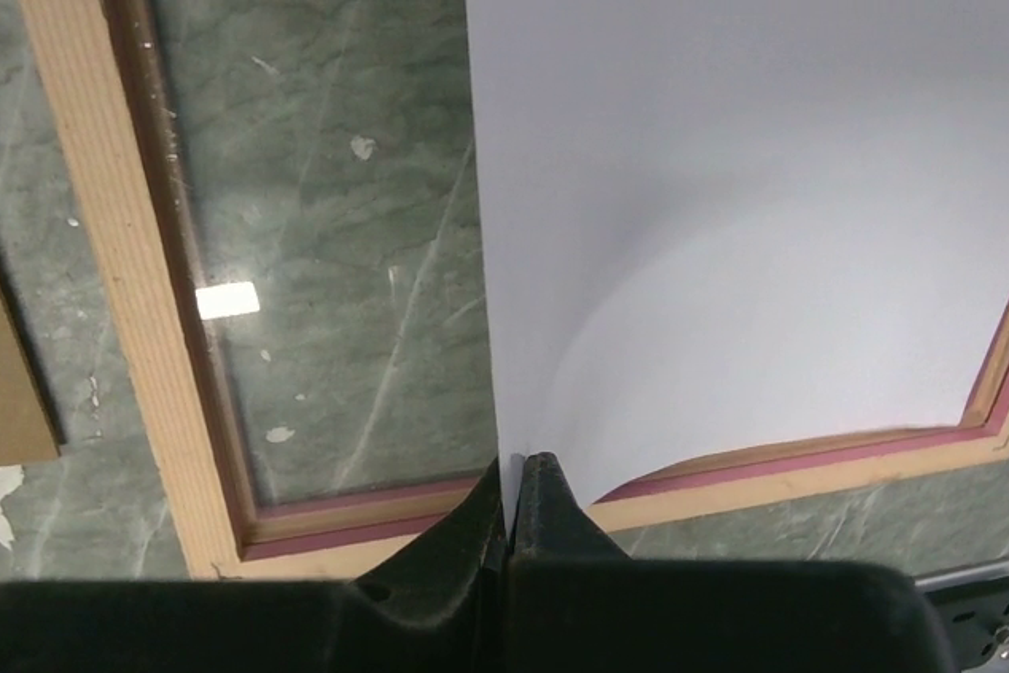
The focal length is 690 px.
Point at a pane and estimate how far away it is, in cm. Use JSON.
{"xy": [315, 86], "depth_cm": 17.6}
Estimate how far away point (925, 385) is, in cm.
28.4
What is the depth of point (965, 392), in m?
0.293
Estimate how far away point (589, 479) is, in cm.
24.8
